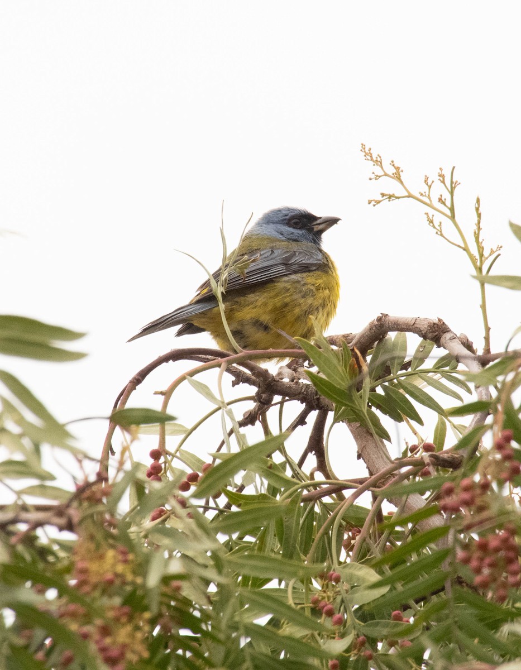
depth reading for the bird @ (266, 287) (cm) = 77
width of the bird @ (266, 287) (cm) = 7
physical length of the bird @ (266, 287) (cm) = 16
